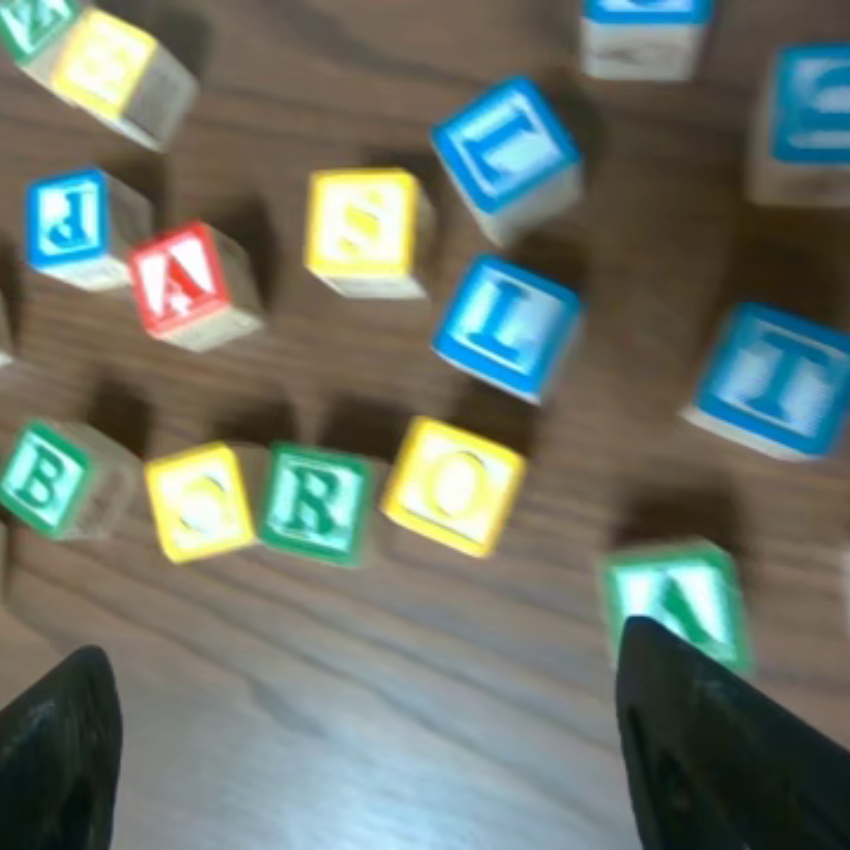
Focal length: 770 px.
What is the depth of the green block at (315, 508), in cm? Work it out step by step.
Physical size ≈ 3.0 cm
Opposite edges: (307, 555), (326, 453)
Apparent size = √((326 - 307)² + (555 - 453)²) = 104 px
Distance = focal length · physical size / apparent size = 770 · 3.0 / 104 = 22.2 cm
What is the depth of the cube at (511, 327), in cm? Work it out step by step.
Physical size ≈ 3.4 cm
Opposite edges: (453, 298), (565, 354)
Apparent size = √((565 - 453)² + (354 - 298)²) = 125 px
Distance = focal length · physical size / apparent size = 770 · 3.4 / 125 = 20.9 cm
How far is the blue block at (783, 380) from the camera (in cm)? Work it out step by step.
Physical size ≈ 3.2 cm
Opposite edges: (758, 444), (807, 321)
Apparent size = √((807 - 758)² + (444 - 321)²) = 132 px
Distance = focal length · physical size / apparent size = 770 · 3.2 / 132 = 18.7 cm
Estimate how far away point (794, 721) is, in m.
0.069
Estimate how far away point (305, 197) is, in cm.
26.0
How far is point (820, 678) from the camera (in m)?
0.204
